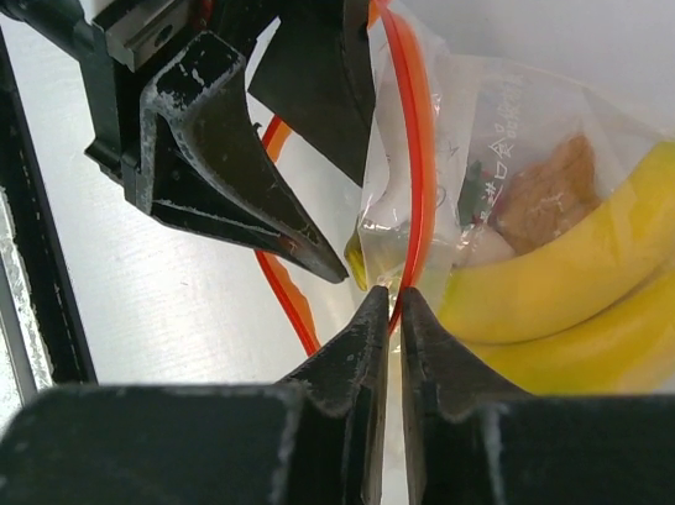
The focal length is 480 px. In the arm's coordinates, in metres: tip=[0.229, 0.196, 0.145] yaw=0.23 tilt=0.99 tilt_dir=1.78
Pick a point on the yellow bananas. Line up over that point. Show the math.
Yellow bananas: at (594, 272)
Spot straight below the gripper: (387, 290)
Offset right in the picture ≈ 0.083 m
Offset up in the picture ≈ 0.007 m
Picture right, in the arm's axes = (cos(yaw), sin(yaw)) = (cos(0.23), sin(0.23)) = (0.974, 0.228)
Picture up, in the arm's axes = (-sin(yaw), cos(yaw)) = (-0.228, 0.974)
Move = offset right × picture right + offset up × picture up = 0.083 × (0.974, 0.228) + 0.007 × (-0.228, 0.974) = (0.079, 0.026) m
New position = tip + move = (0.229, 0.196) + (0.079, 0.026) = (0.308, 0.222) m
Length of the move = √(0.079² + 0.026²) = 0.083 m
Already lined up (within 0.02 m)? 0.083 ≥ 0.02, so no
